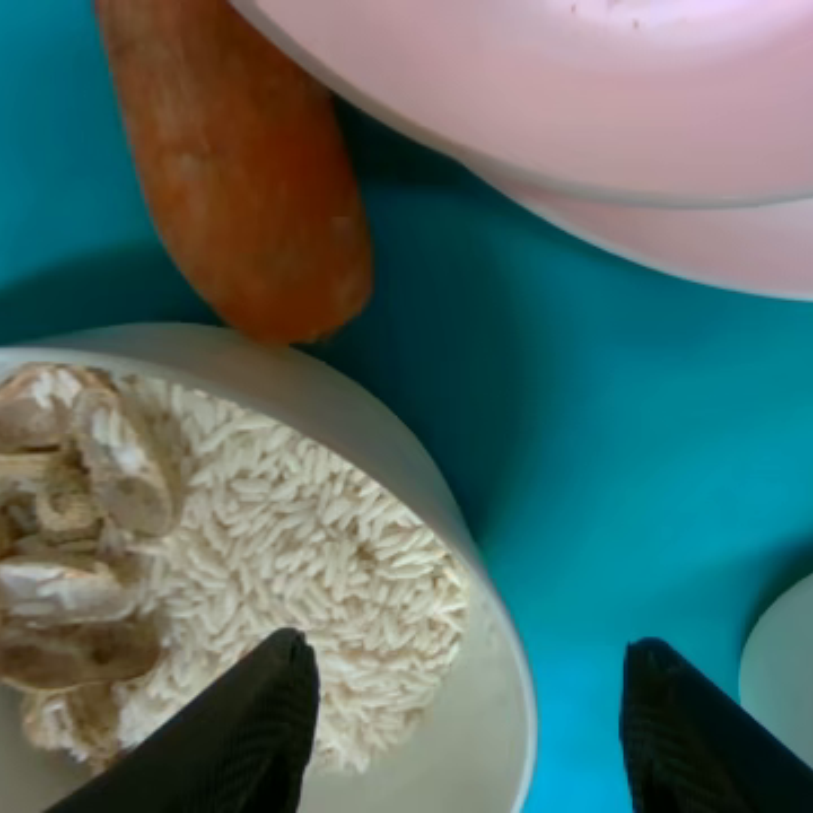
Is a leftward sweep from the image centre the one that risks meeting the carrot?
yes
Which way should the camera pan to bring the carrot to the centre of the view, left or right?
left
